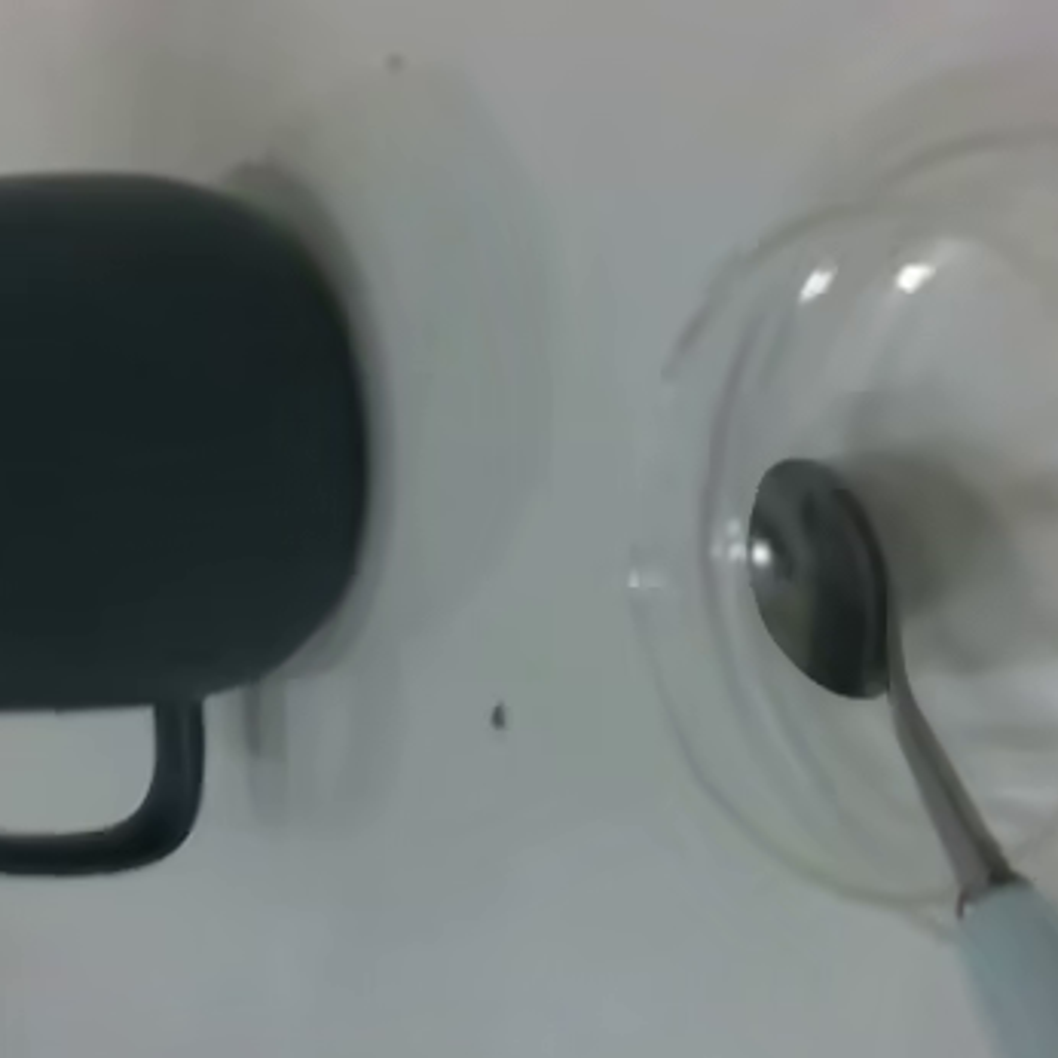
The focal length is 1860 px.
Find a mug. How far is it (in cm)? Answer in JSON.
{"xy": [50, 414], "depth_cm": 28.1}
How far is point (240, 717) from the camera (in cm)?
37.4
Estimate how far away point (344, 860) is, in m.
0.347
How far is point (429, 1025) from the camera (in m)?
0.330
